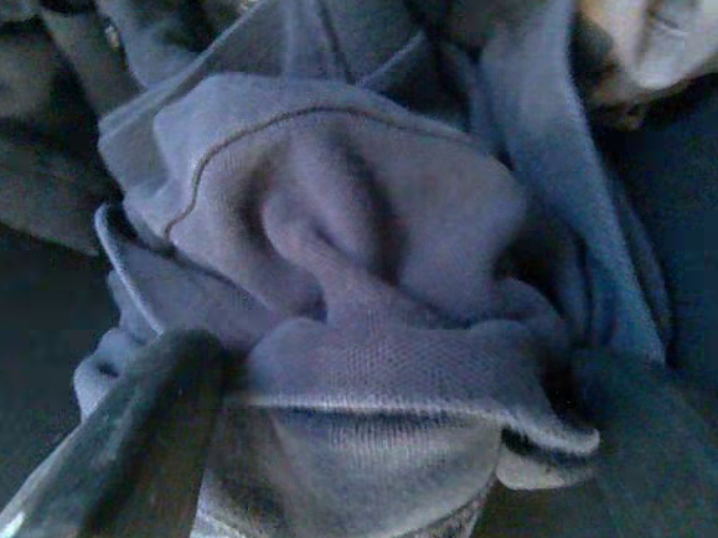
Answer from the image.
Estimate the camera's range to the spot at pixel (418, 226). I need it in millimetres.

98mm.

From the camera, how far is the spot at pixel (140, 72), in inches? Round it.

6in.

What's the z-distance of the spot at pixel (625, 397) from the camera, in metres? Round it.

0.08m.

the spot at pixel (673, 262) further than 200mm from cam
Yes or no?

No.

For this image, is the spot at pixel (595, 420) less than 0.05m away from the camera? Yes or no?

No.

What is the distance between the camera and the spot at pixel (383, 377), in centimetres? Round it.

8cm.

